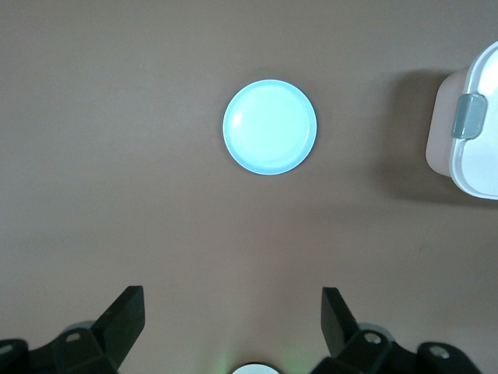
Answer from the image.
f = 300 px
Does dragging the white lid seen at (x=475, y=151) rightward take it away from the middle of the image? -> yes
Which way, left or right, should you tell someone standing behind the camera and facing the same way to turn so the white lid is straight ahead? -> right
